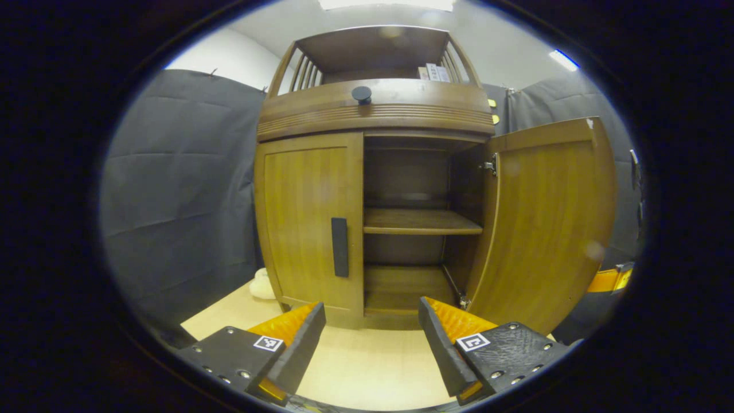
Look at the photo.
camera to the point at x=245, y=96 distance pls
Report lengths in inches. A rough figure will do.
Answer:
37 in
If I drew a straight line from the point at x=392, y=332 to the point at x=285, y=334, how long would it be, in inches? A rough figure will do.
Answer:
20 in
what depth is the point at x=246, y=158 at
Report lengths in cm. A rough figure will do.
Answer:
109 cm
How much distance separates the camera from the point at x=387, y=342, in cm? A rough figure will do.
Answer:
39 cm
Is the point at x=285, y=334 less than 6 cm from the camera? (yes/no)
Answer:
no
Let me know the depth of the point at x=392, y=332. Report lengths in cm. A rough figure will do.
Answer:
44 cm
